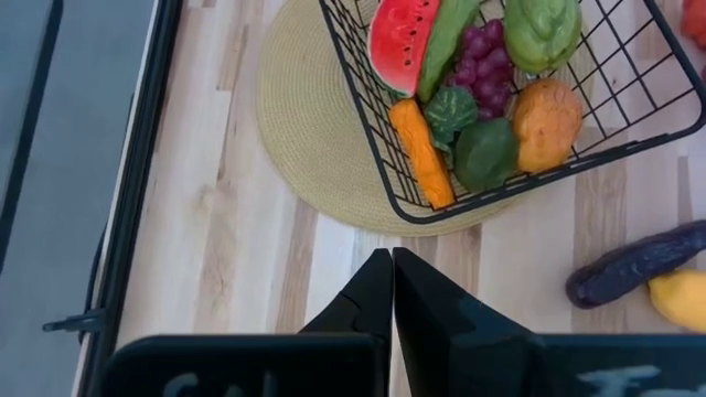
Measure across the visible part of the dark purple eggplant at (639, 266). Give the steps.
Physical size ≈ 3.2 cm
Edges: (629, 245), (647, 280)
Size in the image = √((647 − 629)² + (280 − 245)²) = 39 px
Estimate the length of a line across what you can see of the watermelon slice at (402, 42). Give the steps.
Physical size ≈ 6.2 cm
Edges: (368, 33), (425, 49)
Size in the image = √((425 − 368)² + (49 − 33)²) = 59 px
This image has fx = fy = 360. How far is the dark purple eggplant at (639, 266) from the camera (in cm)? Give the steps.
Depth = focal length × physical size / size in the image = 360 × 3.2 / 39 = 29.5 cm
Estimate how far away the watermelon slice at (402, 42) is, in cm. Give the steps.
Depth = focal length × physical size / size in the image = 360 × 6.2 / 59 = 37.8 cm
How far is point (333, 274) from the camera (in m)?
0.387
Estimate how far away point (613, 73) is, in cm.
36.6
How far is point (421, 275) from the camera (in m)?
0.084
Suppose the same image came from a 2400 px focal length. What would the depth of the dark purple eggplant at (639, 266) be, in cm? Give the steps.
Depth = focal length × physical size / size in the image = 2400 × 3.2 / 39 = 196.9 cm
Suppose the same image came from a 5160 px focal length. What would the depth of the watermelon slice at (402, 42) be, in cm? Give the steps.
Depth = focal length × physical size / size in the image = 5160 × 6.2 / 59 = 542.2 cm
